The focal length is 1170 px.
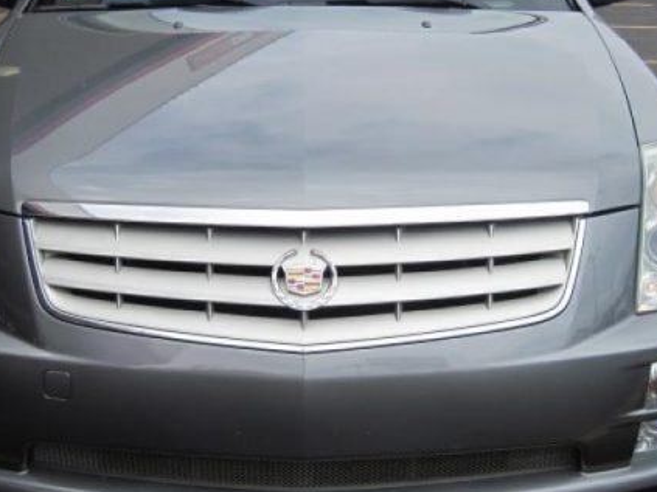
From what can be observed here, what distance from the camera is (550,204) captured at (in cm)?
236

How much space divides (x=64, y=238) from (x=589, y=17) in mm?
1758

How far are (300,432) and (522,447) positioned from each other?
1.45ft

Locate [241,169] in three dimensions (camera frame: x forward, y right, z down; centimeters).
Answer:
(236, -18, -15)

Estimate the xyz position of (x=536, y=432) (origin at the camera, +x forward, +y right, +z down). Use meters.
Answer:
(2.30, 0.40, 0.36)

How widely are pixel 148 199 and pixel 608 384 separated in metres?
0.98

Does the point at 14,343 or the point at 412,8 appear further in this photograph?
the point at 412,8

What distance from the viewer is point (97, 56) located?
2974mm

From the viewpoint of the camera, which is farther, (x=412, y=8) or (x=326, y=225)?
(x=412, y=8)

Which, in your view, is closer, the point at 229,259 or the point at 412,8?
the point at 229,259

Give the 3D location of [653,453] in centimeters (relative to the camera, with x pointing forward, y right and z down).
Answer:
(246, 67, 43)

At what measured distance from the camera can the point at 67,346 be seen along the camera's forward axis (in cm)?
228

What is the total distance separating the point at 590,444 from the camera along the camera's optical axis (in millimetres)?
2364

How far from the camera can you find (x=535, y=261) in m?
2.36

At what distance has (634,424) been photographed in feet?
7.82

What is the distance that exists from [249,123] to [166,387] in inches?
24.9

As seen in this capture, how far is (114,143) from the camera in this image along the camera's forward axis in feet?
8.14

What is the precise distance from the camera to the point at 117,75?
2.83m

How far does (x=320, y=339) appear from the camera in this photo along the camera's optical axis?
2250 mm

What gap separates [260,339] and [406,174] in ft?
1.46

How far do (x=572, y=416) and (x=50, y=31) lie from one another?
5.96ft
